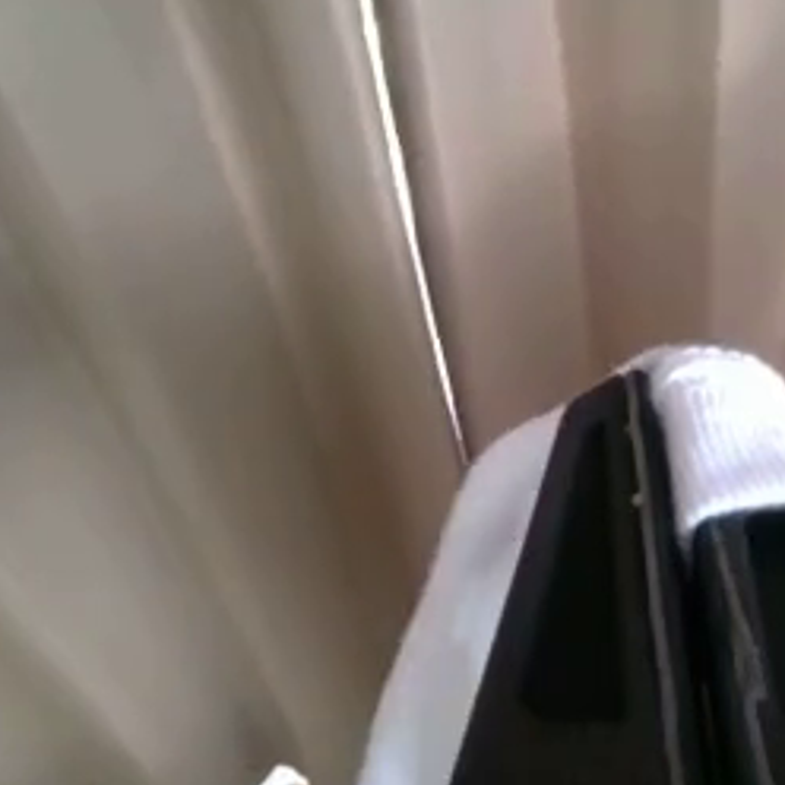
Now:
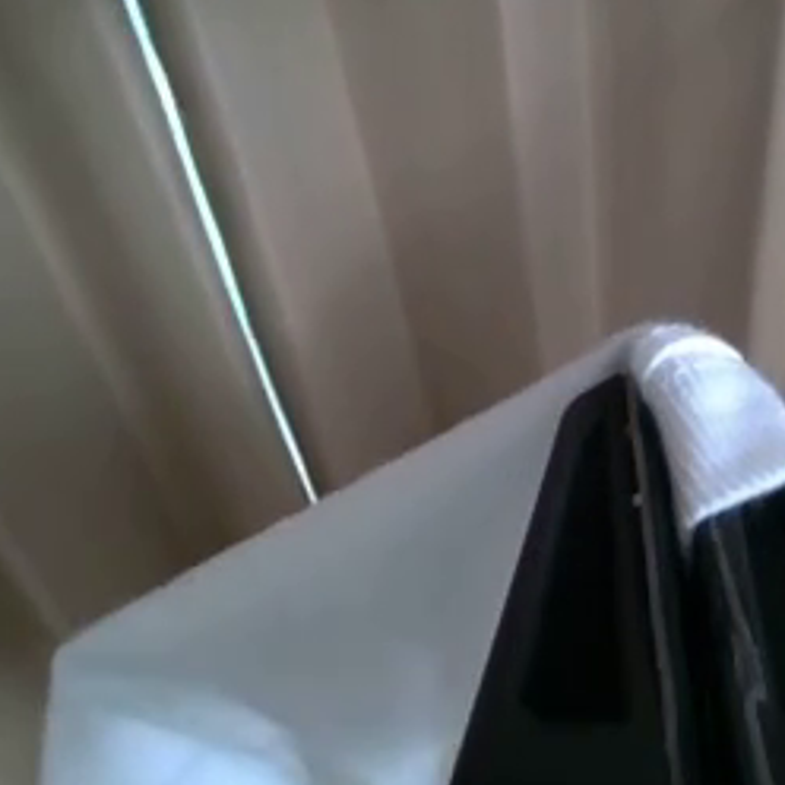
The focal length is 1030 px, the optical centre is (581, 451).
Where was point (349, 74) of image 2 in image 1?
[560, 1]
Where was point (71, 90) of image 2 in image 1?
out of view
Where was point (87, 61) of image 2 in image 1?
out of view
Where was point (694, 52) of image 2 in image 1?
out of view
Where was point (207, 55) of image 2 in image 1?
out of view
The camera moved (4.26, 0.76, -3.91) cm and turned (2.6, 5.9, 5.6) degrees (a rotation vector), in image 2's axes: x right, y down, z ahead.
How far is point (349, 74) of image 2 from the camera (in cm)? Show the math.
In image 1: (560, 1)
Lens distortion: small
Without the rotation = (560, 1) rotated by (-2.6, -5.9, -5.6) degrees = (413, 61)
Parallax in x = 413 - 349 = 64 px
Pixels from centre = 413 - 581 = -168 px
Depth = (focal length * move right - pixels from centre * move ahead) / parallax = (1030 * 4.26 - (-168) * (-3.91)) / 64 = (4387.8 - 656.88) / 64 = 3730.92 / 64 = 58.3 cm
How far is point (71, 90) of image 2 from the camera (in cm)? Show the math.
In image 1: out of view, so can't triangulate
Depth by eye: about 52.1 cm
